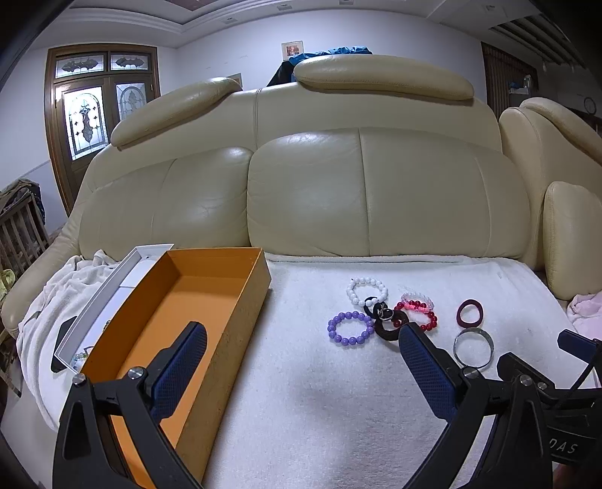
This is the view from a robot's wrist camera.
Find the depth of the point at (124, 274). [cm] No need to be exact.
Approximately 41 cm.
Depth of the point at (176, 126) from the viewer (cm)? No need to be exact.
Close to 55 cm.
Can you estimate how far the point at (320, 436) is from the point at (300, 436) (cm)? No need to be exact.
They're about 2 cm apart.
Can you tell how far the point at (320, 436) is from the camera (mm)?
It's 173 mm away.
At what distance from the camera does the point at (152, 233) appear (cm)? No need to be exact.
I'd estimate 47 cm.
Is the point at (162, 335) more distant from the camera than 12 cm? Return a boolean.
true
